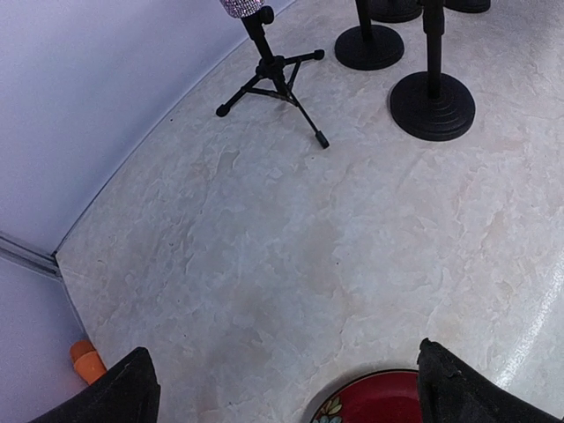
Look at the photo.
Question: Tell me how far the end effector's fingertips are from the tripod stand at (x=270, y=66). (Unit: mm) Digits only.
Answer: 357

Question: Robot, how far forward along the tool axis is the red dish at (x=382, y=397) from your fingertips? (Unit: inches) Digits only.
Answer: 3.0

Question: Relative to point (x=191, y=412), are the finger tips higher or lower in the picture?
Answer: higher

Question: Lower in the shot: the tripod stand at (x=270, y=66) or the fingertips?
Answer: the fingertips

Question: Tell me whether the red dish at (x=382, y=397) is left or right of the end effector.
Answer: right

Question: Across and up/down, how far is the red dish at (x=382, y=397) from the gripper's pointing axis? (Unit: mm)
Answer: right 88 and down 163

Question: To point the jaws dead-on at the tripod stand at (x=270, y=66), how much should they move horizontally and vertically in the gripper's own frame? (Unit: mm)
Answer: left 15 and up 92

